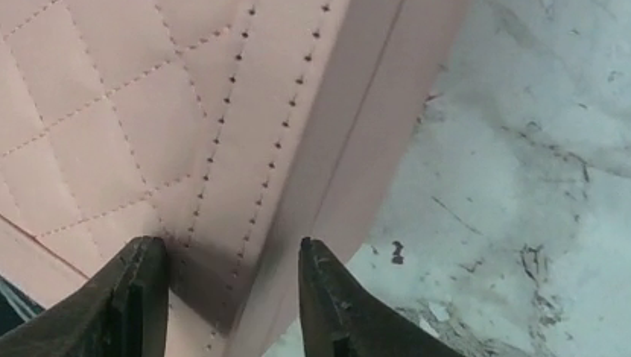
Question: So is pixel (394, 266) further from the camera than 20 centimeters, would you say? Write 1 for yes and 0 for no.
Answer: 1

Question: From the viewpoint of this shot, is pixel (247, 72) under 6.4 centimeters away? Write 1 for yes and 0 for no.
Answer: 0

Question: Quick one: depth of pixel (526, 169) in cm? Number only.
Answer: 21.6

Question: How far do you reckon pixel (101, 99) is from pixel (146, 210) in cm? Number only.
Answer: 2.7

